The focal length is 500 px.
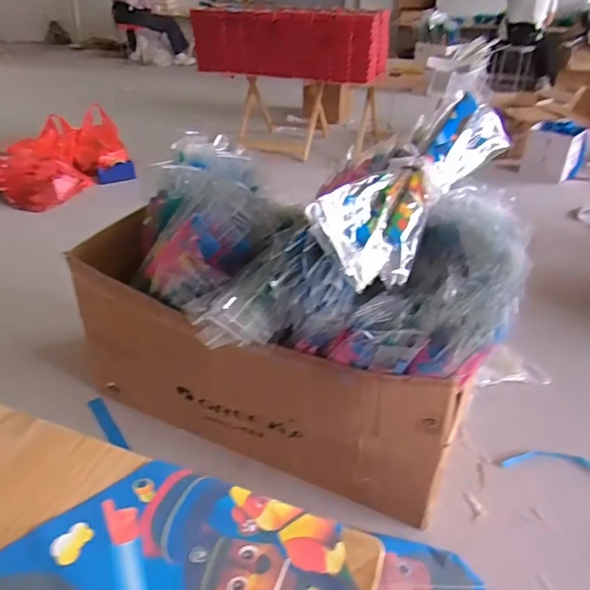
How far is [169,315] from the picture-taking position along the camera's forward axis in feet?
3.493

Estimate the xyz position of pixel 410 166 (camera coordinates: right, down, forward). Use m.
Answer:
(0.222, -0.248, 0.970)

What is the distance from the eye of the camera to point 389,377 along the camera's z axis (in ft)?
2.927

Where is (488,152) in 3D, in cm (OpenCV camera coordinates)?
(42.9, -31.8, 111.9)

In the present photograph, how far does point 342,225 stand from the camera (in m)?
0.838

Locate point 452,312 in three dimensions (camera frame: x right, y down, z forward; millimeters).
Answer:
(248, 27, 797)

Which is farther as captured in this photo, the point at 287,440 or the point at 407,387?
the point at 287,440

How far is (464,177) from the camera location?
108.3cm

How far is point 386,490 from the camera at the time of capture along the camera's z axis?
43.05 inches

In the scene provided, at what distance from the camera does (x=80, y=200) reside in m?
2.561

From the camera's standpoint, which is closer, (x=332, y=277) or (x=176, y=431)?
(x=332, y=277)

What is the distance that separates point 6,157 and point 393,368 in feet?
7.864

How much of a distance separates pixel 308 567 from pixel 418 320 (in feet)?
1.350

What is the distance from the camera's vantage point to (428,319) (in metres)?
0.801

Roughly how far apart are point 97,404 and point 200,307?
65.5 cm

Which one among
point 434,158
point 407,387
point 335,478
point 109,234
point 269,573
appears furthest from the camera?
point 109,234

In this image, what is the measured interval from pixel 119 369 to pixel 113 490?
0.778 m

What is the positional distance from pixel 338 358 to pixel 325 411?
17.4 cm

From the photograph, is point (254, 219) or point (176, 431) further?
point (176, 431)

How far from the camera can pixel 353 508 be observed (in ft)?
3.772

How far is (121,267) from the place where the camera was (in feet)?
4.439

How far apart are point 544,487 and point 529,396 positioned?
0.432m

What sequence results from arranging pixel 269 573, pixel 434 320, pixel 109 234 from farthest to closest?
pixel 109 234 → pixel 434 320 → pixel 269 573
